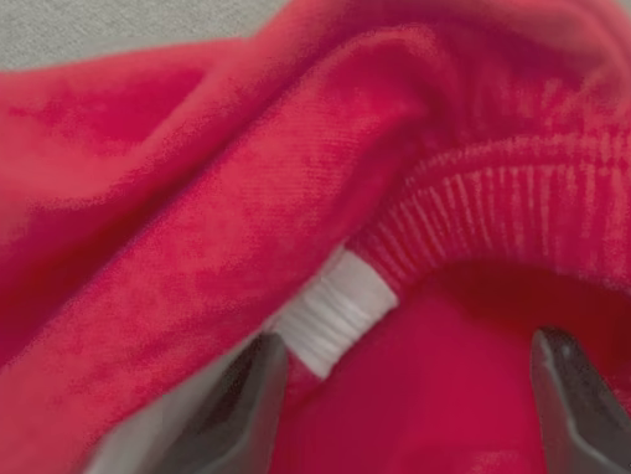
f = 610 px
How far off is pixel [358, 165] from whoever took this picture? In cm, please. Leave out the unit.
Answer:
8.6
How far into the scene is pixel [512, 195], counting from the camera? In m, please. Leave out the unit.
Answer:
0.087
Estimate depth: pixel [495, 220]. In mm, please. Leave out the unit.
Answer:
90
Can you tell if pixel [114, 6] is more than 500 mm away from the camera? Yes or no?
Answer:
No
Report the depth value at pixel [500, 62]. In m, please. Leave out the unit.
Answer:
0.084
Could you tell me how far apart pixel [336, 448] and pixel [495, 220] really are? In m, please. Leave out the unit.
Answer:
0.051
